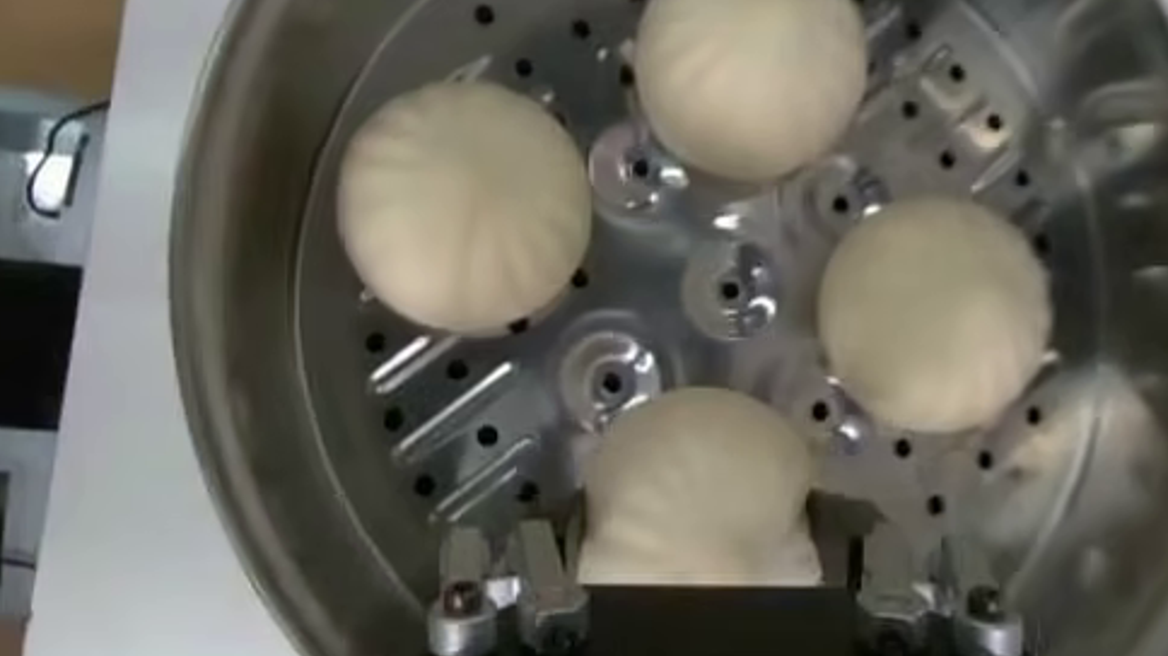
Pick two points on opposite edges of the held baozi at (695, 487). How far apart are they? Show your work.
True span: about 6.5 cm
Endpoints: (585, 487), (809, 487)
Span in the image = 809 - 585 = 224 px
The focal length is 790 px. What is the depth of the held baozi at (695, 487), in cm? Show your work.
Distance from the camera = focal length * true span / span in the image = 790 * 6.5 / 224 = 22.9 cm
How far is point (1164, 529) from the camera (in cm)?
22.2
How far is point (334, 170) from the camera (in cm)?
25.1
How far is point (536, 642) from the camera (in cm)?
14.3
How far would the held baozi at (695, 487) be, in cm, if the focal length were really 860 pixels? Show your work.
Distance from the camera = focal length * true span / span in the image = 860 * 6.5 / 224 = 25.0 cm
